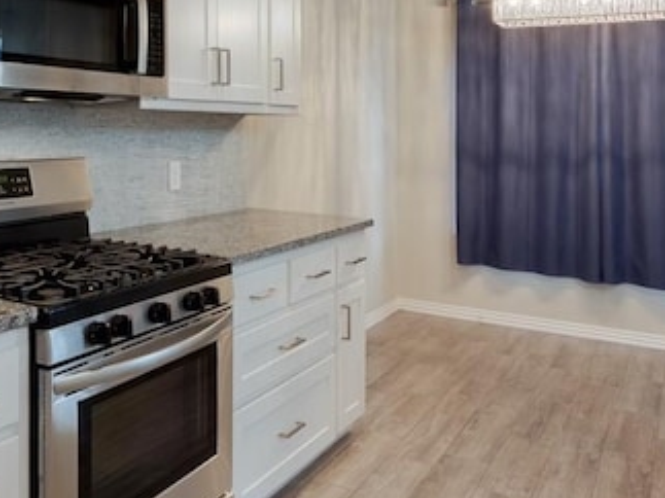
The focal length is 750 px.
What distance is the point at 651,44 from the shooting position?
15.3ft

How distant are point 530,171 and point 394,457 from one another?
8.61 feet

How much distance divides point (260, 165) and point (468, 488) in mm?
1752

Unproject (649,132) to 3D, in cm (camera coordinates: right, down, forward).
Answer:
(187, -70, 475)

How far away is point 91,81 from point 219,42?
81 centimetres

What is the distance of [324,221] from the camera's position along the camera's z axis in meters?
3.11

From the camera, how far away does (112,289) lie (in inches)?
65.5

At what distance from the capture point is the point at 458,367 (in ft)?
14.5

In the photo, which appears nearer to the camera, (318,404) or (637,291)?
(318,404)

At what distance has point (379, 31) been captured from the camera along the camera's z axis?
5.16 m

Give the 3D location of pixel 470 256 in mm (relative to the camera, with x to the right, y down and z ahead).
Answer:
(937, 48, 5378)

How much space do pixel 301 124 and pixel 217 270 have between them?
7.40 feet

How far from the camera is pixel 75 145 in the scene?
245 centimetres

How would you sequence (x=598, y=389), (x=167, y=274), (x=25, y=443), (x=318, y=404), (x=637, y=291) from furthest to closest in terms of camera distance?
(x=637, y=291) > (x=598, y=389) > (x=318, y=404) > (x=167, y=274) > (x=25, y=443)

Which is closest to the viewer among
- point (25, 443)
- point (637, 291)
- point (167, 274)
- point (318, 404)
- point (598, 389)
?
point (25, 443)

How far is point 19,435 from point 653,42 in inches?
172

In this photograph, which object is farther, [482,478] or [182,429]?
[482,478]

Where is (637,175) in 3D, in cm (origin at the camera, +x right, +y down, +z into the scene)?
(183, -45, 484)

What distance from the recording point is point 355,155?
488 centimetres

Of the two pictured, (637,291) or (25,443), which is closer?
(25,443)

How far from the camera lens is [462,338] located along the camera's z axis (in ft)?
16.4

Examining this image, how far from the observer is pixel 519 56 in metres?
5.04

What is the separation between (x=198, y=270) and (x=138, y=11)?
0.83m
